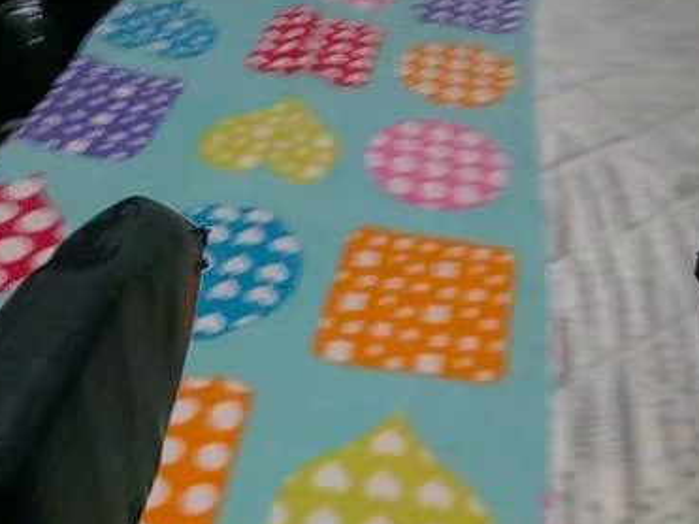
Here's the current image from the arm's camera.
distance the spot at pixel [332, 227] to the spot at pixel [443, 230] (centimeters)	9.2
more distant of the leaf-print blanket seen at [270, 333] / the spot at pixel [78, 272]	no leaf-print blanket in this image
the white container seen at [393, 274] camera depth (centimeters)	not in view
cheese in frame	0
3D dist the spot at pixel [51, 445] to the spot at pixel [16, 323] (centimeters)	1.3
